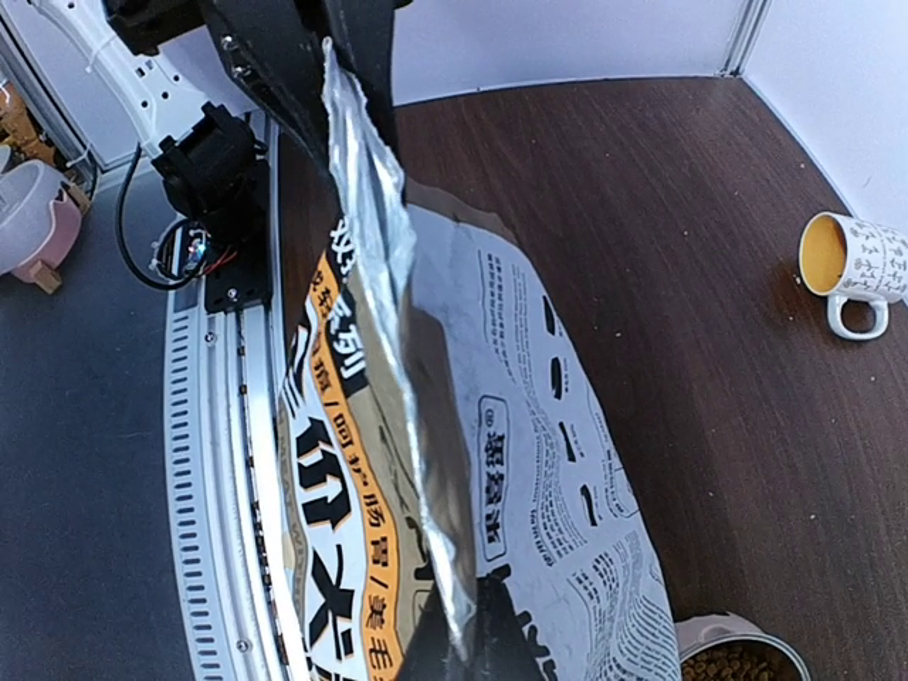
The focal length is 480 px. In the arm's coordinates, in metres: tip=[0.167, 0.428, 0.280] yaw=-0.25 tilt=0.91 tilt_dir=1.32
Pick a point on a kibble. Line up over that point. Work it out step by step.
Kibble: pixel (727, 663)
Where the gripper would land: (469, 595)
Offset right in the picture ≈ 0.177 m
Offset up in the picture ≈ -0.080 m
Picture right, in the arm's axes = (cos(yaw), sin(yaw)) = (cos(-0.25), sin(-0.25)) = (0.969, -0.247)
Picture up, in the arm's axes = (-sin(yaw), cos(yaw)) = (0.247, 0.969)
Move = offset right * picture right + offset up * picture up = 0.177 * (0.969, -0.247) + (-0.080) * (0.247, 0.969) = (0.152, -0.121) m
Target = tip + move = (0.167, 0.428) + (0.152, -0.121) = (0.319, 0.307) m
Distance to move = sqrt(0.152^2 + (-0.121)^2) = 0.194 m
Lined up already (within 0.02 m)? 0.194 >= 0.02, so no
